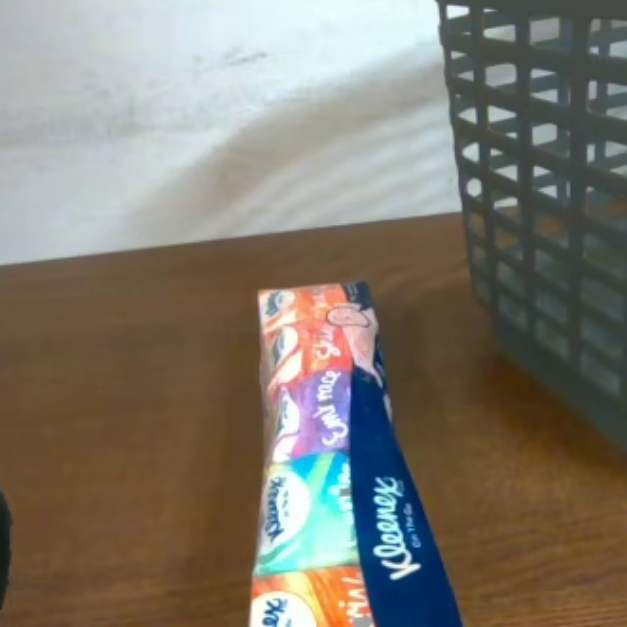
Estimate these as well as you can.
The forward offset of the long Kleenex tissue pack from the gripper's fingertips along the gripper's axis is nine centimetres.
